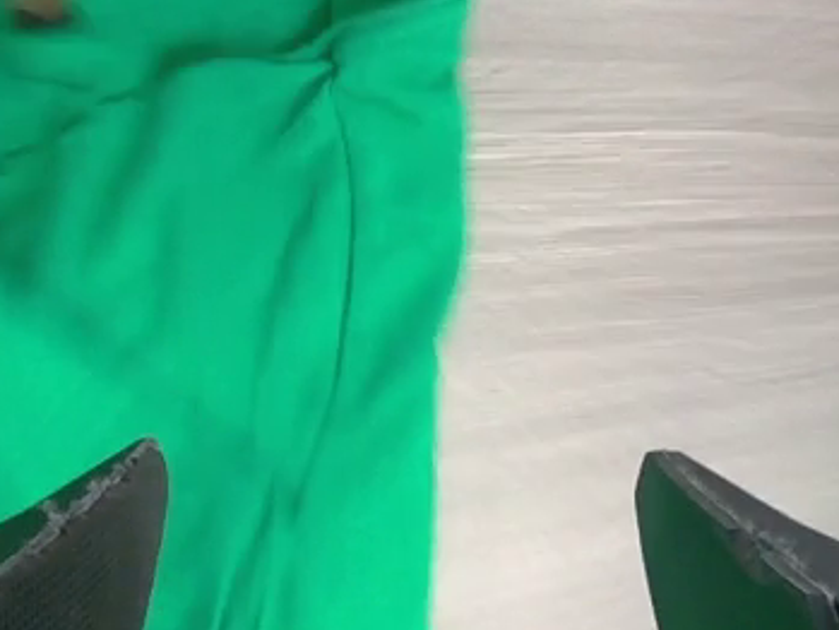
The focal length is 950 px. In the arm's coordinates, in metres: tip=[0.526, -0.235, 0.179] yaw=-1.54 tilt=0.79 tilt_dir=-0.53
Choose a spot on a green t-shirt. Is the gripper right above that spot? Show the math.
Green t-shirt: at (20, 241)
Where the gripper would land: (175, 301)
Gap right in the picture ≈ -0.040 m
Gap up in the picture ≈ 0.020 m
Picture right, in the arm's axes = (cos(yaw), sin(yaw)) = (cos(-1.54), sin(-1.54)) = (0.031, -1.000)
Picture up, in the arm's axes = (-sin(yaw), cos(yaw)) = (1.000, 0.031)
Move = gap right × picture right + gap up × picture up = -0.040 × (0.031, -1.000) + 0.020 × (1.000, 0.031) = (0.019, 0.041) m
Target = tip + move = (0.526, -0.235) + (0.019, 0.041) = (0.545, -0.194) m
Distance to move = √(0.019² + 0.041²) = 0.045 m
Lined up (within 0.02 m)? 0.045 ≥ 0.02, so no
